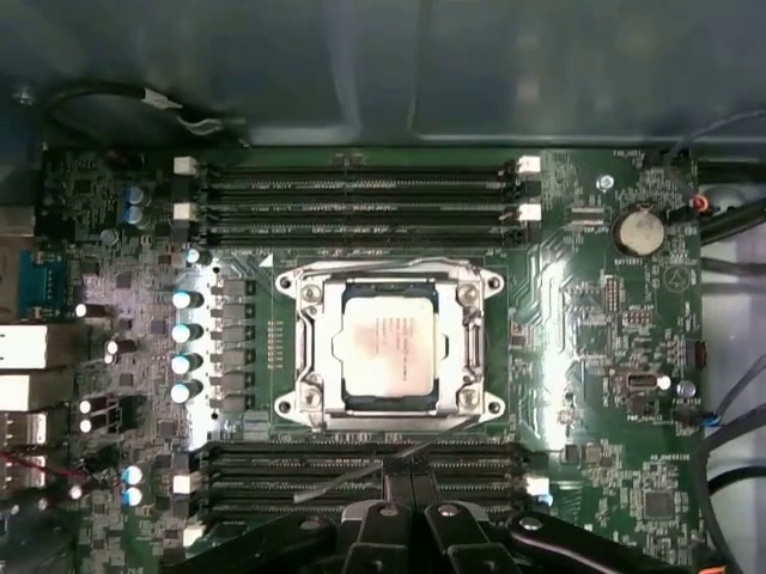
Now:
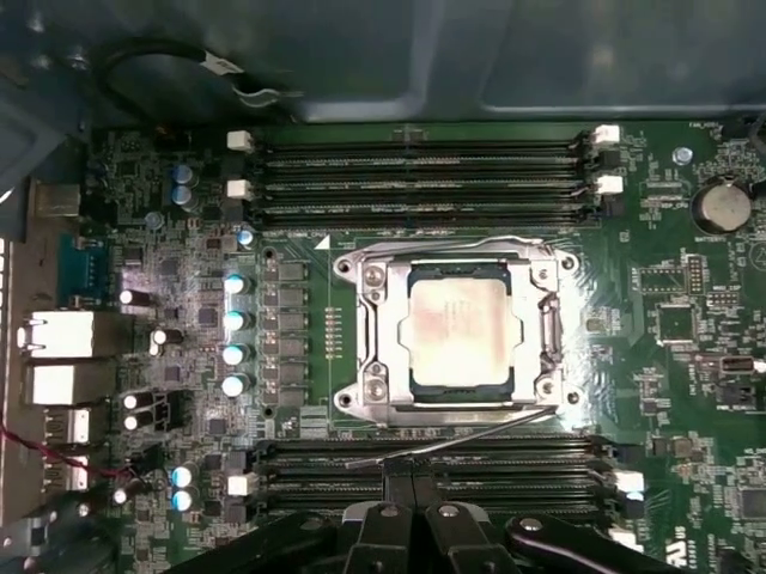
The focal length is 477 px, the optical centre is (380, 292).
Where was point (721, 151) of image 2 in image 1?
[642, 178]
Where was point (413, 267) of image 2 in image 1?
[348, 285]
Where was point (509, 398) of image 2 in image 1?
[433, 408]
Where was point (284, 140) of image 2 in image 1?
[231, 163]
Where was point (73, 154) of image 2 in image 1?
[29, 176]
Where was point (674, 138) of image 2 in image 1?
[598, 165]
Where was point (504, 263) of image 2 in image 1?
[433, 283]
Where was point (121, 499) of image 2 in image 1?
[76, 495]
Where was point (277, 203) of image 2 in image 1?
[223, 223]
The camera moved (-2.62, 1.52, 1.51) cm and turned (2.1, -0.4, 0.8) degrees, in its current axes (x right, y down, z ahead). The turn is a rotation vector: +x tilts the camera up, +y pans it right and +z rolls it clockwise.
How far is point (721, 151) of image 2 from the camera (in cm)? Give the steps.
Match in image 1: (642, 178)
Lens distortion: small
Without the rotation = (642, 178) rotated by (-2.1, 0.4, -0.8) degrees = (643, 192)
Parallax in x = 643 - 721 = -78 px
Pixels from centre = 643 - 380 = 263 px
Depth = (focal length · move right - pixels from centre · move ahead) / parallax = (477 · (-2.62) - 263 · 1.51) / (-78) = (-1249.74 - 397.13) / (-78) = -1646.87 / (-78) = 21.1 cm
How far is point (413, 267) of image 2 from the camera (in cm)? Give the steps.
Match in image 1: (348, 285)
Lens distortion: small
Without the rotation = (348, 285) rotated by (-2.1, 0.4, -0.8) degrees = (351, 303)
Parallax in x = 351 - 413 = -62 px
Pixels from centre = 351 - 380 = -29 px
Depth = (focal length · move right - pixels from centre · move ahead) / parallax = (477 · (-2.62) - (-29) · 1.51) / (-62) = (-1249.74 - (-43.79)) / (-62) = -1205.95 / (-62) = 19.5 cm
